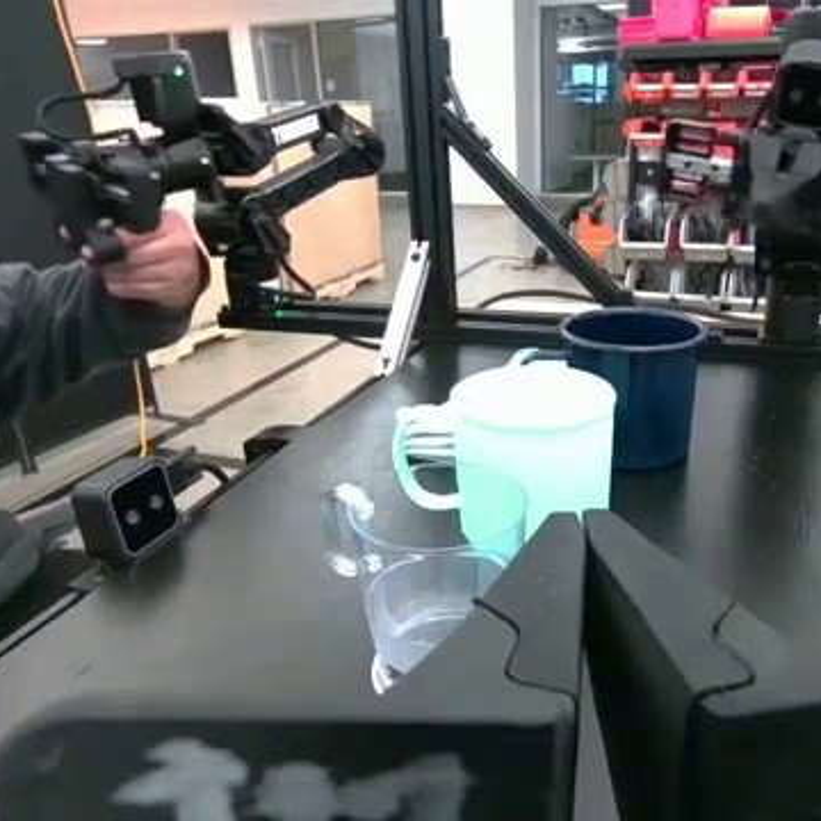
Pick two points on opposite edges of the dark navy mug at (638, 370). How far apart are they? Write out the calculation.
Physical span ≈ 11.2 cm
Endpoints: (591, 312), (690, 434)
Apparent span = √((690 - 591)² + (434 - 312)²) = 157 px
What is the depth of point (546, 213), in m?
0.73
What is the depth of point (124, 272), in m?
0.56
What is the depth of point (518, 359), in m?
0.67
